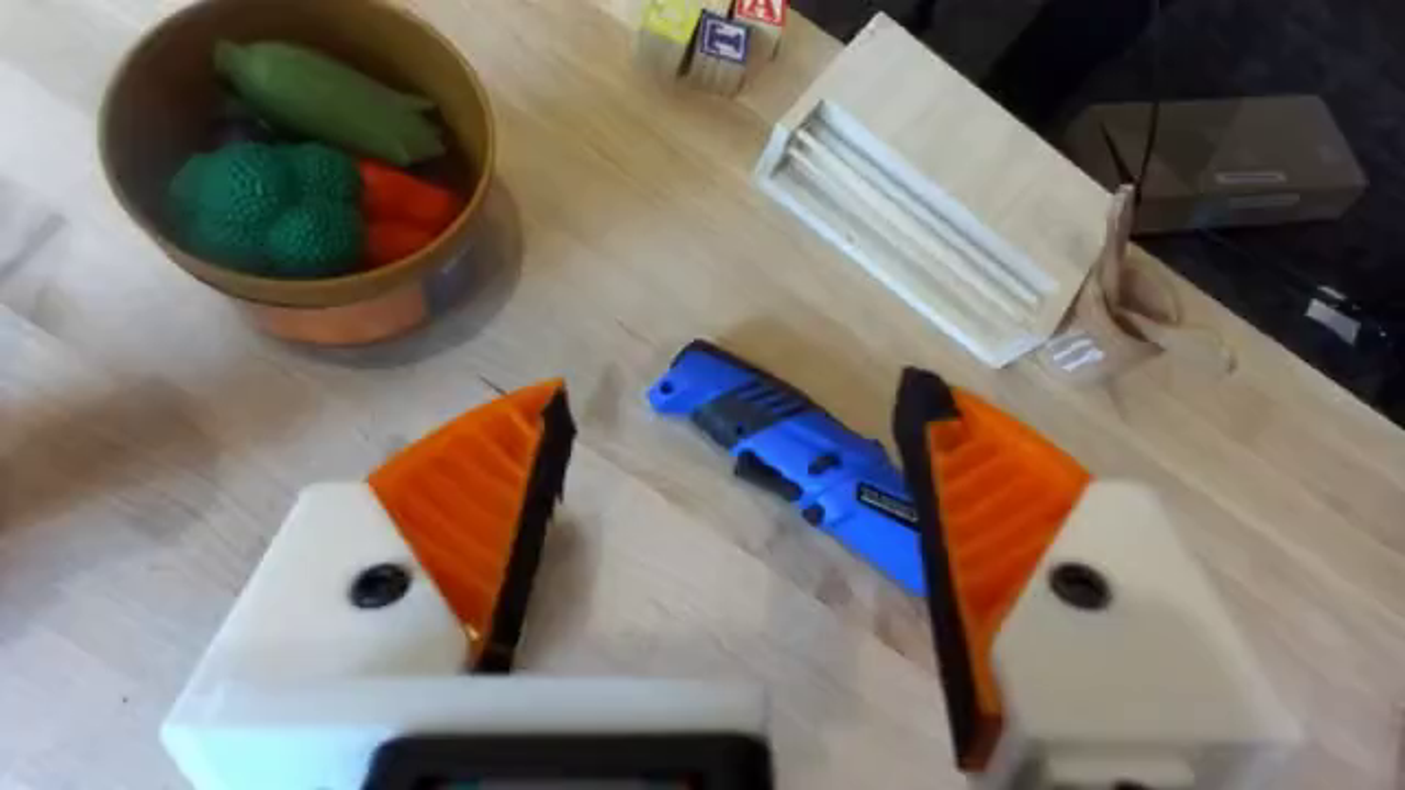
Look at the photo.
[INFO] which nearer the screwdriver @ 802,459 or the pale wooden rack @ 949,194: screwdriver
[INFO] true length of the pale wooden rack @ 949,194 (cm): 20.0
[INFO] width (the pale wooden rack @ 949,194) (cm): 13.7
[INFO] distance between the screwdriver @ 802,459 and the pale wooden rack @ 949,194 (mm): 191
